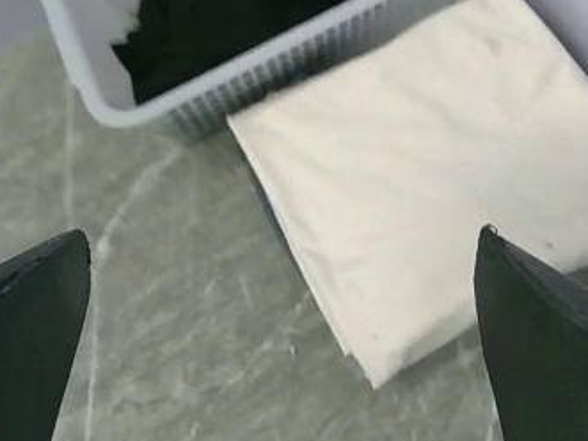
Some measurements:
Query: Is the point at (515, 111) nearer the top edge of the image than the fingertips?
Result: Yes
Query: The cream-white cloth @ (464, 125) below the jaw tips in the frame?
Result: No
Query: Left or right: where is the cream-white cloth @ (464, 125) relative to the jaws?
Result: Right
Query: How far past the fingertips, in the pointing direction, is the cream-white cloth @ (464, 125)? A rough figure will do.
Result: 26 centimeters
